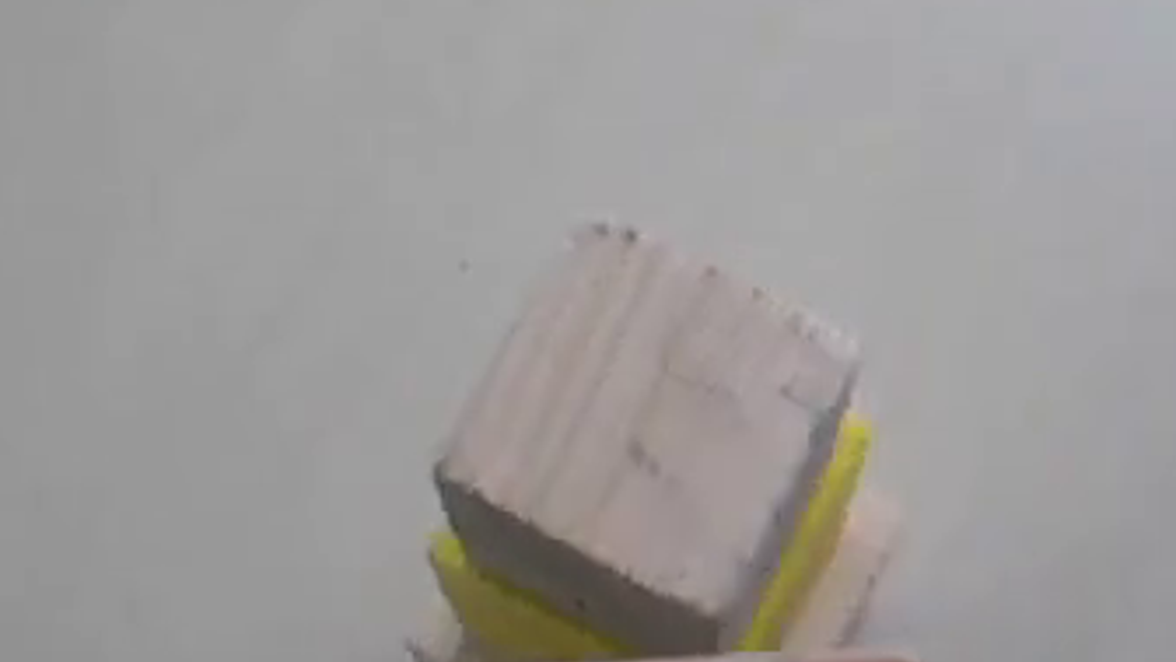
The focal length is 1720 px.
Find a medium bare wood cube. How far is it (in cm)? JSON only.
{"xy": [645, 436], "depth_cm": 25.8}
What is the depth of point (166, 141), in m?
0.485
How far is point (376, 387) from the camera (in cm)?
46.2
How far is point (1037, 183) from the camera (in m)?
0.479
